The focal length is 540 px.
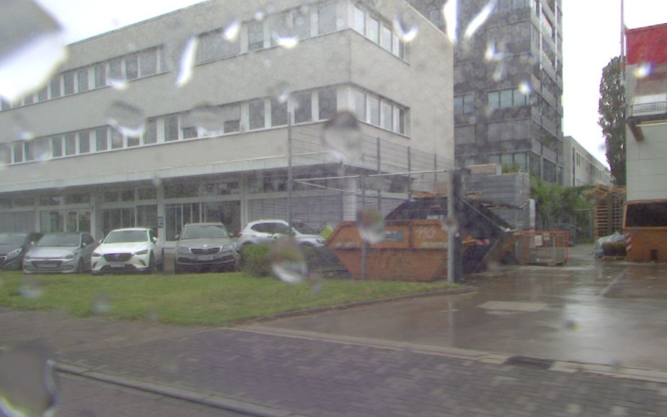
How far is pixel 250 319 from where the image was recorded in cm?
864

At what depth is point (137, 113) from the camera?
100ft

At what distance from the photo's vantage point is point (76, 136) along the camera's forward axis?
35201 millimetres

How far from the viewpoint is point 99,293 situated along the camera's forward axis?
11838 millimetres

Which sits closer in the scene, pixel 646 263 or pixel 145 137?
pixel 646 263

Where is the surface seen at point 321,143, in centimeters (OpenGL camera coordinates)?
(-55, 274, -2398)

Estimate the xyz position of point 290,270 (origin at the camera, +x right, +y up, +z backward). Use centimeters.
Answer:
(-110, -151, -1375)

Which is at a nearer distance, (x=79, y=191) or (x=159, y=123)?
(x=159, y=123)

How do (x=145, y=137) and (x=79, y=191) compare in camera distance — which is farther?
(x=79, y=191)

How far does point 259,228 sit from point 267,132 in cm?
594

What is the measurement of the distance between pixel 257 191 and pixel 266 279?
1289 cm

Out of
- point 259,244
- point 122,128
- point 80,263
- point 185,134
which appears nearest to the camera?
point 80,263

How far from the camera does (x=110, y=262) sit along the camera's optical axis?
1619 centimetres

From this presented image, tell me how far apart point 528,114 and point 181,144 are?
41.7m

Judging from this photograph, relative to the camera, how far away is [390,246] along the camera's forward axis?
1334 centimetres

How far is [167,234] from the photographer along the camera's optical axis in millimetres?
29562

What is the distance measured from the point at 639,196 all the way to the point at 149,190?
24.9m

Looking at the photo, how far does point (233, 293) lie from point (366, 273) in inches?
132

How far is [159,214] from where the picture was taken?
29739 millimetres

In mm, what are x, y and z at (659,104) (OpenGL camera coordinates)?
(10497, 3200, -17624)

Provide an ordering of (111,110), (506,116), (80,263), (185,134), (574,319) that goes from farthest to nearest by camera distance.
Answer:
(506,116) > (111,110) > (185,134) > (80,263) > (574,319)

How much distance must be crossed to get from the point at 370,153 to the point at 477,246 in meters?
10.6

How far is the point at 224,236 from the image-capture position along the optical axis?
1872 cm
